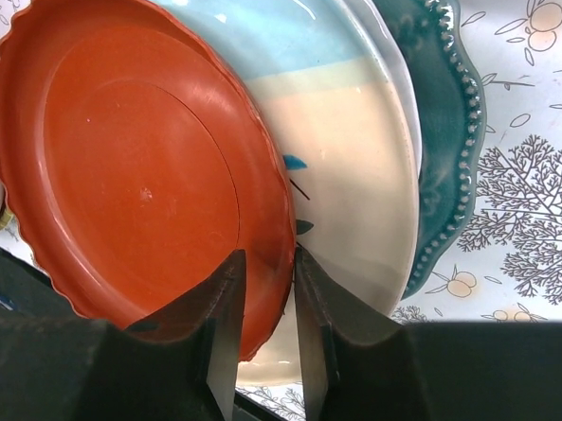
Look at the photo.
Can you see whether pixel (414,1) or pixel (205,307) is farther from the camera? Pixel (414,1)
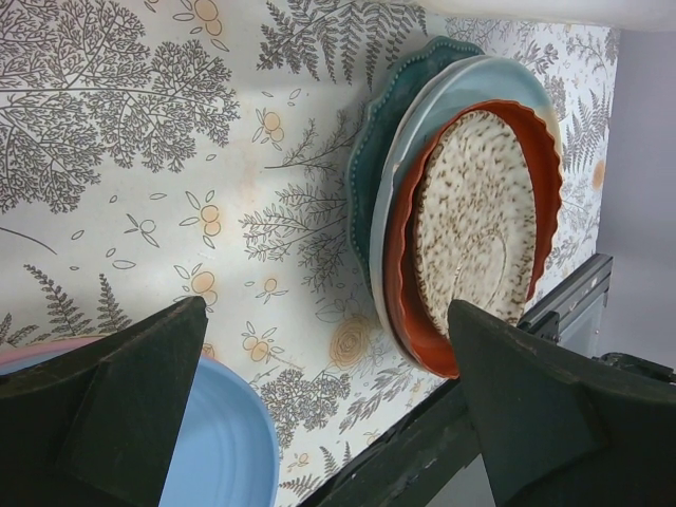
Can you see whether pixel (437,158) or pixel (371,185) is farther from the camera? Pixel (371,185)
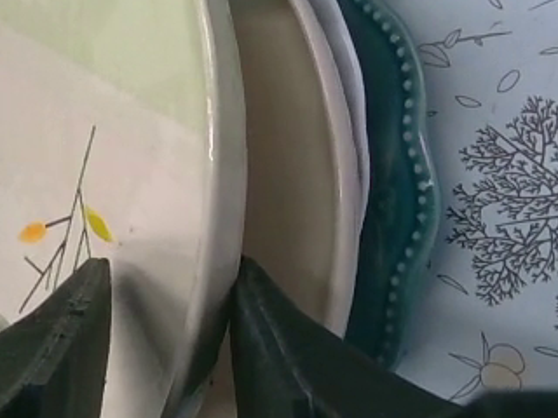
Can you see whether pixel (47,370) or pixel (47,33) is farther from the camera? Pixel (47,33)
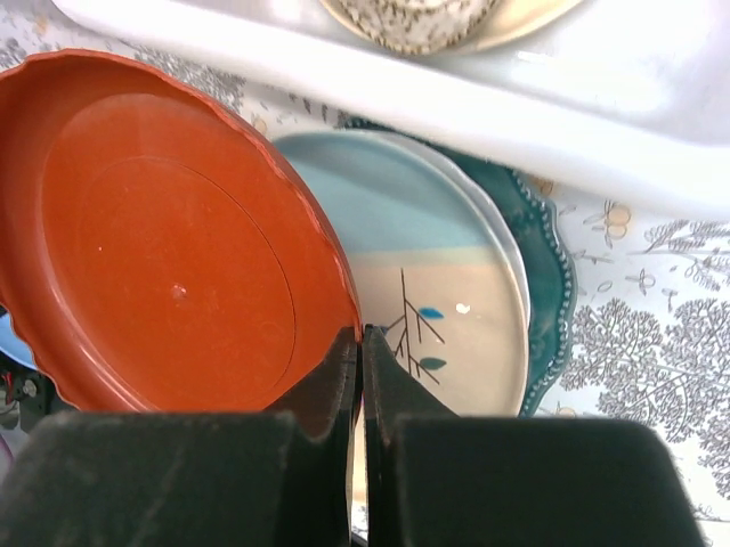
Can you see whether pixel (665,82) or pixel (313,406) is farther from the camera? Pixel (665,82)
